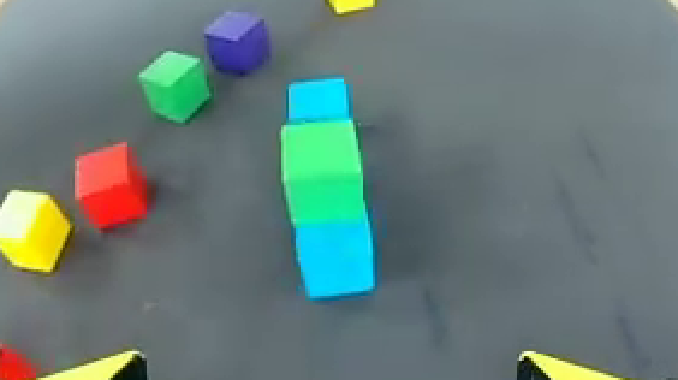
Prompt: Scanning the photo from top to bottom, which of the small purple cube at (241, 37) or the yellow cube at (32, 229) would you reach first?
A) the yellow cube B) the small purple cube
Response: B

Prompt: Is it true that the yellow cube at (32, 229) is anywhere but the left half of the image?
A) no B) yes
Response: A

